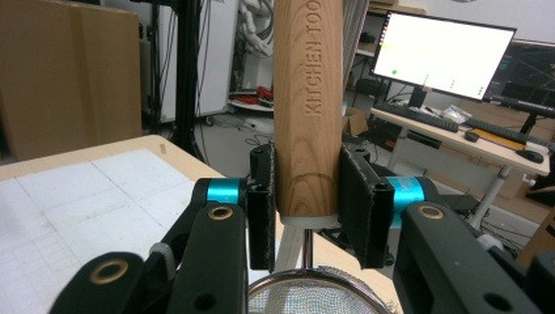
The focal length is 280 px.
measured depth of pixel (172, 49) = 1.70 m
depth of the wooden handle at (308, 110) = 0.10 m
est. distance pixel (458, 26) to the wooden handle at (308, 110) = 1.72 m
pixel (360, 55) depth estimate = 2.89 m
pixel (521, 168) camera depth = 1.19 m
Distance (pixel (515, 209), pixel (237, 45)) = 2.80 m
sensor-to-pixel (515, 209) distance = 2.14 m
